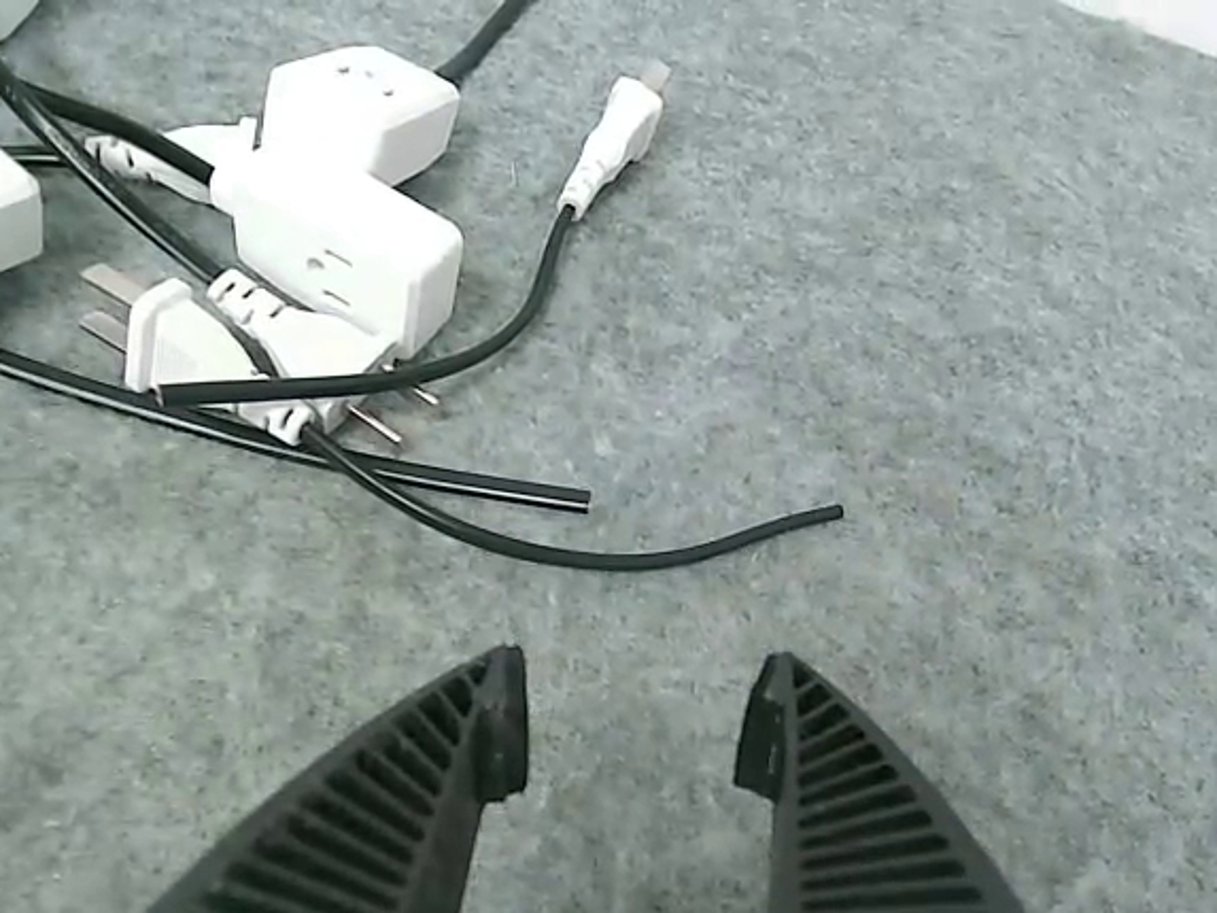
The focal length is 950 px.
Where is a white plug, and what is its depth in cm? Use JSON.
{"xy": [336, 238], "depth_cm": 20.0}
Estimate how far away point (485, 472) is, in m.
0.207
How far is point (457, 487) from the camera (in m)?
0.201
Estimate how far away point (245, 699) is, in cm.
17.3
